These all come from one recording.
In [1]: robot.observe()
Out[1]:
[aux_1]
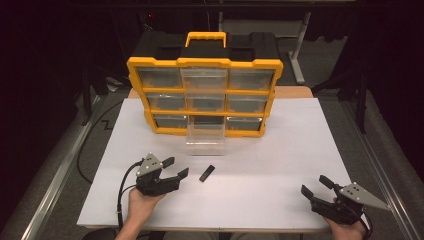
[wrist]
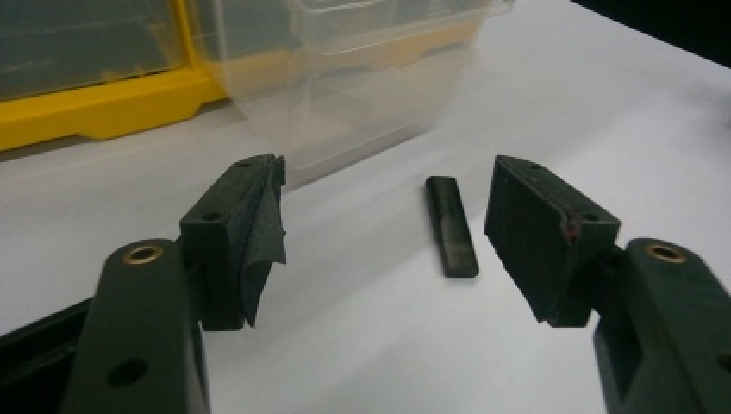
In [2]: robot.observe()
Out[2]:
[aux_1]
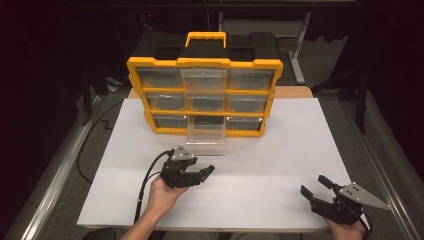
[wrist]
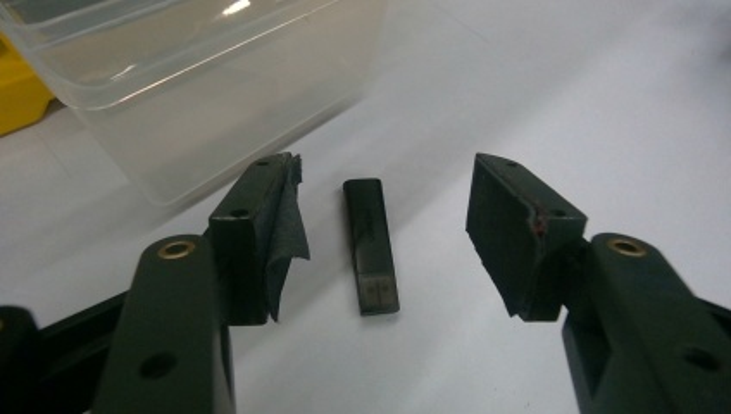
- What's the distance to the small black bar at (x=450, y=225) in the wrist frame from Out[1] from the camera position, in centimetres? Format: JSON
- {"value_cm": 19.3}
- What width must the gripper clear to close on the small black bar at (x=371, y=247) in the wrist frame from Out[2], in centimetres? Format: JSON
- {"value_cm": 1.8}
